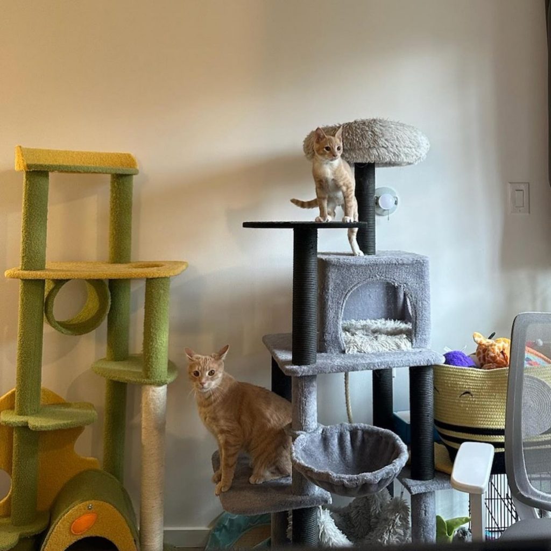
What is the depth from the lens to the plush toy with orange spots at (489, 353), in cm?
160.4
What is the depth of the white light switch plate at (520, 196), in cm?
190.2
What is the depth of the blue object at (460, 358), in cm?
160.7
